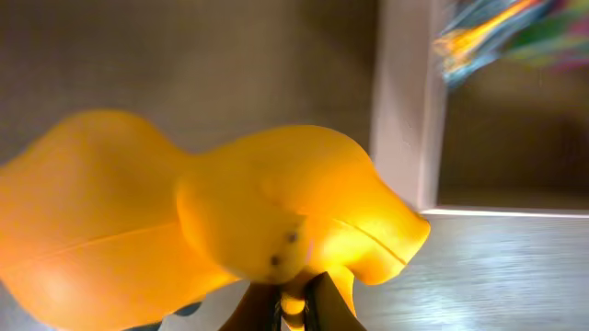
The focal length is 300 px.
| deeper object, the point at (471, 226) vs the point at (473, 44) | The point at (471, 226) |
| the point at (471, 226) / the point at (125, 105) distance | 13.0 in |
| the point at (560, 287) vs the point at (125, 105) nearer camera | The point at (125, 105) |
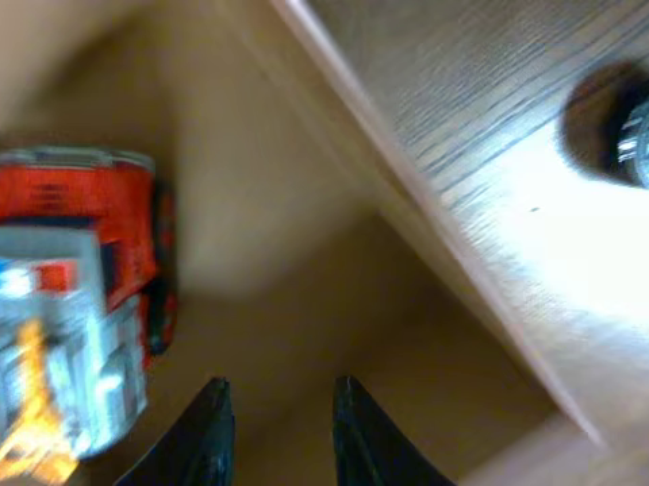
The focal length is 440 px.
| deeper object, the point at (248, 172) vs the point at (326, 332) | The point at (326, 332) |
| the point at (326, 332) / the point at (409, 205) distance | 2.9 in |
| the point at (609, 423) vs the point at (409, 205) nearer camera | The point at (409, 205) |
